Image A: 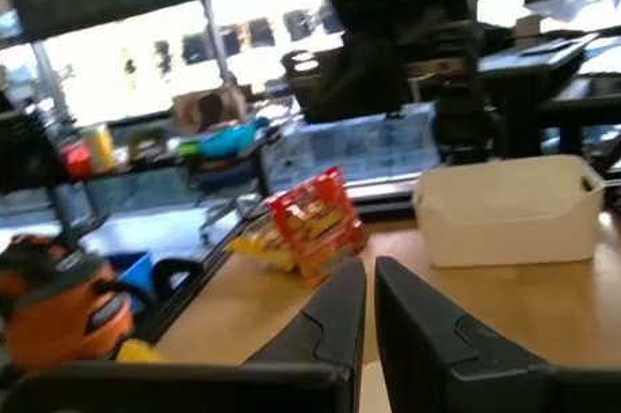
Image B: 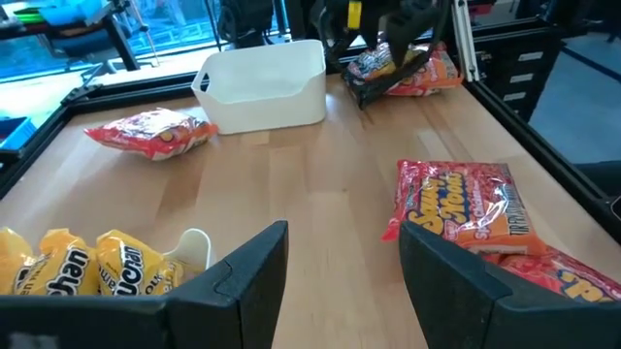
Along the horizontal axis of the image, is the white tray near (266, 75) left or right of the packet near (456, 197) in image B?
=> left
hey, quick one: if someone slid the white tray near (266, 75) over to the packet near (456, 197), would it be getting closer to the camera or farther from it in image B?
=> closer
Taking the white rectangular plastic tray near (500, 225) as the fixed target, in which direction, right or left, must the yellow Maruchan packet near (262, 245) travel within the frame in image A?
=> right
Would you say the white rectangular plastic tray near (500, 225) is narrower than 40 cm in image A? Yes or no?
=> yes
